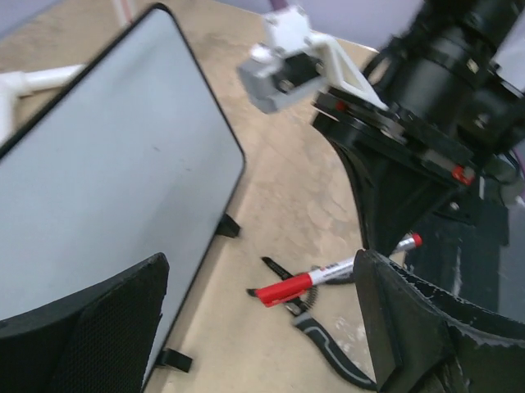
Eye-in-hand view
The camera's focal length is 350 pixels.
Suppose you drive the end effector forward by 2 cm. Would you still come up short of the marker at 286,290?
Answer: yes
